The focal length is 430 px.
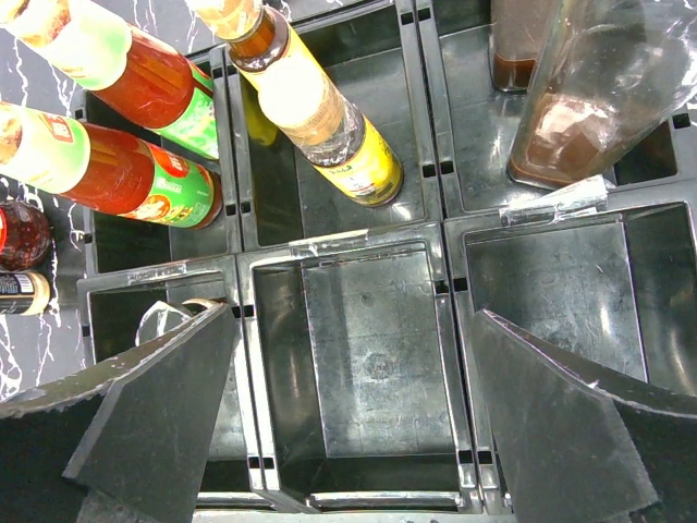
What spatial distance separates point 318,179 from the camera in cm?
32.9

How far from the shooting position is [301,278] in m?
0.320

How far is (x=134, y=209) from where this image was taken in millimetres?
272

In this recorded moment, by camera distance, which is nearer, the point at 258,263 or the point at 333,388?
the point at 258,263

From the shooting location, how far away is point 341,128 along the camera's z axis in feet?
0.638

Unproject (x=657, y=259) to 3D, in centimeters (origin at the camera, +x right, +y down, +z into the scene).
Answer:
(17.3, -0.4, 23.9)

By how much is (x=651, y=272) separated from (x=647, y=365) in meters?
0.060

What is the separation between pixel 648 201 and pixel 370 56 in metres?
0.217

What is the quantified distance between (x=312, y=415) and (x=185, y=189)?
184 millimetres

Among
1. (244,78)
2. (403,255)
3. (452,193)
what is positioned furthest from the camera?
(403,255)

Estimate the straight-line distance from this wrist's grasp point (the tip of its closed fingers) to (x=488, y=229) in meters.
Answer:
0.104

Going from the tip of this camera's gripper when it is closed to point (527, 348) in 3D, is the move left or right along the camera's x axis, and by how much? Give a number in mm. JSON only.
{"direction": "right", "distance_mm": 44}

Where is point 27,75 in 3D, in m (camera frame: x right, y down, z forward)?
(-0.320, -0.187, 0.415)

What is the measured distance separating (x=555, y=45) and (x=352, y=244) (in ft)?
0.423

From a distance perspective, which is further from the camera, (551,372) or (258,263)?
(258,263)

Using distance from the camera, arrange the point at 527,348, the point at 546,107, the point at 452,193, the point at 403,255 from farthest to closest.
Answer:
the point at 403,255, the point at 452,193, the point at 546,107, the point at 527,348

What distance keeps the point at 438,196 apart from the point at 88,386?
0.613 feet

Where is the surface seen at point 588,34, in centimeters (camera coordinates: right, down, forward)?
(8.3, -8.1, 14.8)

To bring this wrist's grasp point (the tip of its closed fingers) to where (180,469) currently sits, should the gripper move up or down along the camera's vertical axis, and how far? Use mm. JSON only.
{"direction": "down", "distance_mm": 32}

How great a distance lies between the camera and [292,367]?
0.927 ft

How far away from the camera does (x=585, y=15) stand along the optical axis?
0.459 ft

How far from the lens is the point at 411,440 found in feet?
0.988

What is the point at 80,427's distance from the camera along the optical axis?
7.0cm

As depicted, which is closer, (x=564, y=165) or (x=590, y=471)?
(x=590, y=471)

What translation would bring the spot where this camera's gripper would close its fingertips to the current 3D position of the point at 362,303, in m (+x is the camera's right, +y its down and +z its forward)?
(0.009, 0.008, 0.163)

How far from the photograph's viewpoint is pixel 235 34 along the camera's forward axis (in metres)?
0.204

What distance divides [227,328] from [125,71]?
16.7 cm
